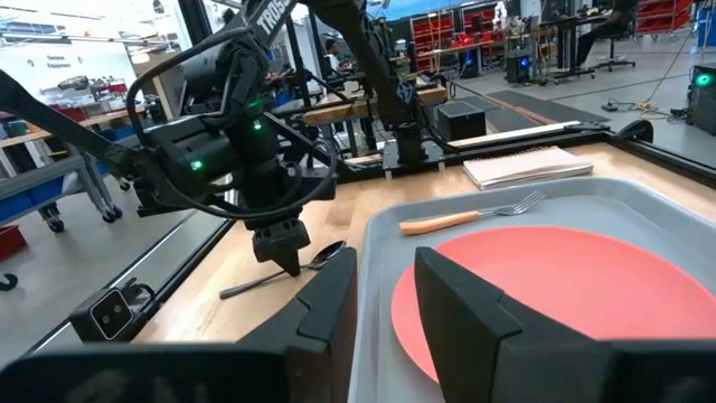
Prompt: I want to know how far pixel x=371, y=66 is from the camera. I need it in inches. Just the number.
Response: 24.4

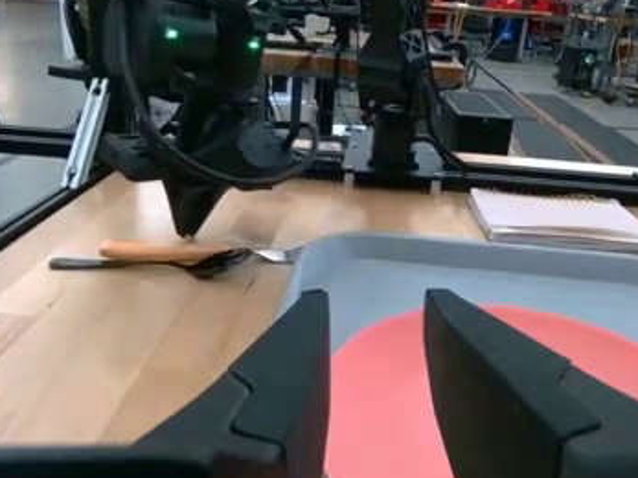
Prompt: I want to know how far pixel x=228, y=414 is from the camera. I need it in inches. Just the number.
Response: 2.5

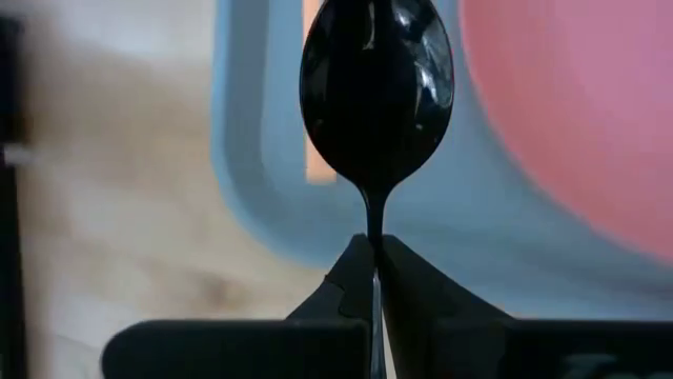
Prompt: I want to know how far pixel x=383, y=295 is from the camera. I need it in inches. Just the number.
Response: 3.5

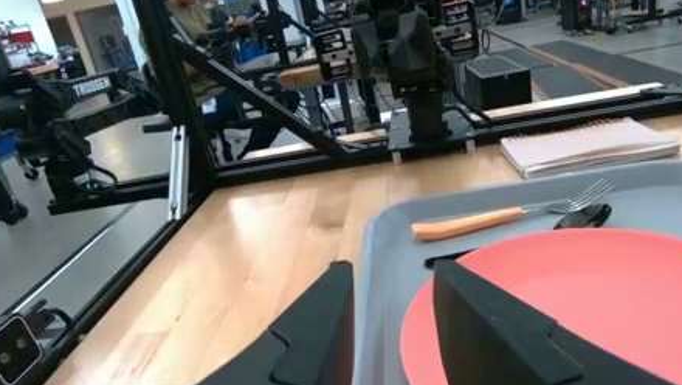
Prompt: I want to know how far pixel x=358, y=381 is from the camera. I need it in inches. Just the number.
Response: 12.5

